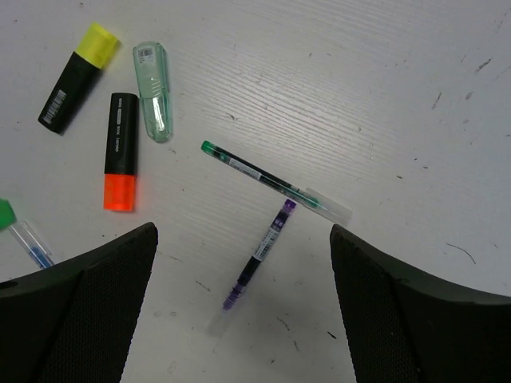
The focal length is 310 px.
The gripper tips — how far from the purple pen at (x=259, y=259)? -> 127 mm
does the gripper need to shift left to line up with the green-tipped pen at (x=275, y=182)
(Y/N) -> N
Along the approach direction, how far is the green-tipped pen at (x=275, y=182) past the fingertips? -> 97 mm
